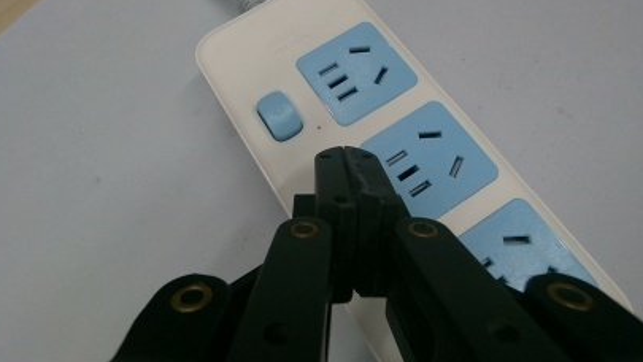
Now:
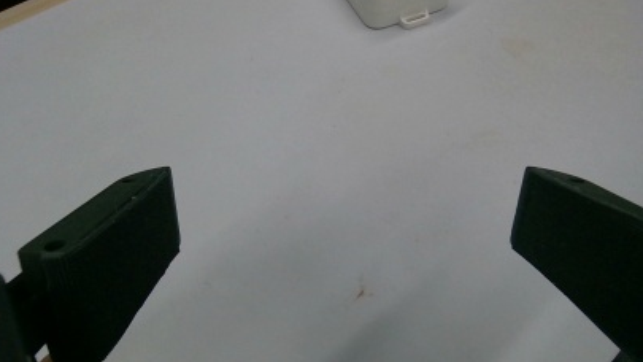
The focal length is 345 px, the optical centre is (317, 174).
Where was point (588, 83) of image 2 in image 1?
out of view
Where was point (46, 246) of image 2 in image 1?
on the gripper
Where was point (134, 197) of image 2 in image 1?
on the gripper
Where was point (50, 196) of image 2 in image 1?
out of view
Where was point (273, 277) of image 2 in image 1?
out of view
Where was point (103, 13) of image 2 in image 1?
out of view
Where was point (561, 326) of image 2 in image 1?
out of view
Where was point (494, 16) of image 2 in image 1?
out of view
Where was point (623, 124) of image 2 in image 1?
out of view
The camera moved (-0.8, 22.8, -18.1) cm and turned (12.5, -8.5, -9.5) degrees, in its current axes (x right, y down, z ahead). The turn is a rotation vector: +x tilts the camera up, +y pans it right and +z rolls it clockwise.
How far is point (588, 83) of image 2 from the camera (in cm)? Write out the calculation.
Match in image 1: out of view, so can't triangulate
Depth by eye ≈ 21.6 cm
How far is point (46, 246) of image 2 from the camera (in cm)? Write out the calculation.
Match in image 1: it moves with the camera, so can't triangulate
Depth by eye ≈ 5.9 cm
